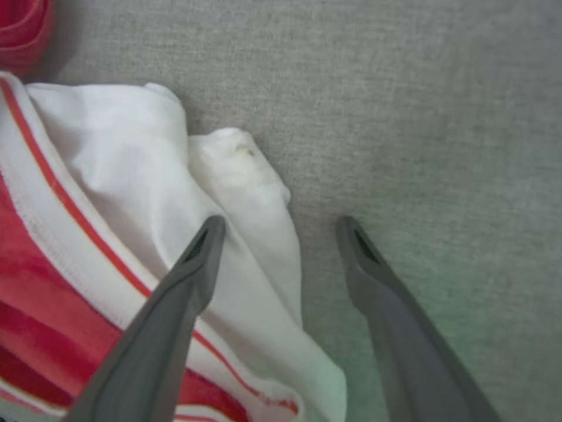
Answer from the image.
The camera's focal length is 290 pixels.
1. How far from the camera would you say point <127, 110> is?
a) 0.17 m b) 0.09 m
b
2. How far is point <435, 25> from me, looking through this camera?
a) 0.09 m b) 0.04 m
a
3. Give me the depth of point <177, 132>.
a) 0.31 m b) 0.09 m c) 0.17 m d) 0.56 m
b
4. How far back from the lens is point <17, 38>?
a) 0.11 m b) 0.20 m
a
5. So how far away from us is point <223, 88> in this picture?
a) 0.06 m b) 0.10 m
b
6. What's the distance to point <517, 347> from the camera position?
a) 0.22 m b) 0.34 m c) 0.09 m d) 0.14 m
c
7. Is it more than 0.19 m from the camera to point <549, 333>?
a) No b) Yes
a
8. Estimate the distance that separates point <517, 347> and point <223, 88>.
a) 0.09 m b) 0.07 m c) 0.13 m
c
